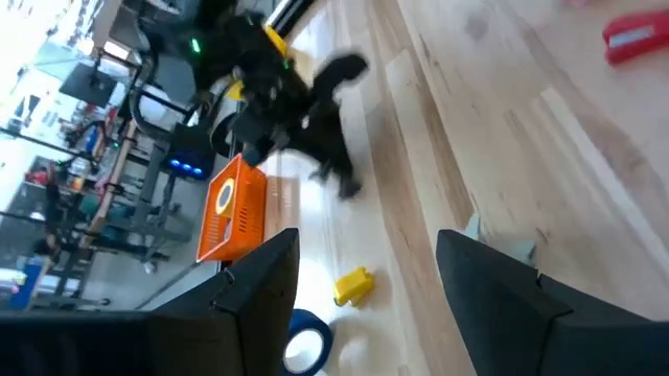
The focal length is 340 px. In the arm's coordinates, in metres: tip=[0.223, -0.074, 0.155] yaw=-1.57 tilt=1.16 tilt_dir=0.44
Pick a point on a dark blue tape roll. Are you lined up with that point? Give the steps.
Dark blue tape roll: pixel (305, 322)
Where the gripper would land if it went straight down: (544, 336)
Offset right in the picture ≈ -0.183 m
Offset up in the picture ≈ 0.037 m
Picture right, in the arm's axes = (cos(yaw), sin(yaw)) = (cos(-1.57), sin(-1.57)) = (0.001, -1.000)
Picture up, in the arm's axes = (-sin(yaw), cos(yaw)) = (1.000, 0.001)
Move = offset right * picture right + offset up * picture up = -0.183 * (0.001, -1.000) + 0.037 * (1.000, 0.001) = (0.037, 0.183) m
Goal = tip + move = (0.223, -0.074) + (0.037, 0.183) = (0.260, 0.109) m
Length of the move = sqrt(0.037^2 + 0.183^2) = 0.187 m
Lined up (within 0.02 m)? 0.187 >= 0.02, so no
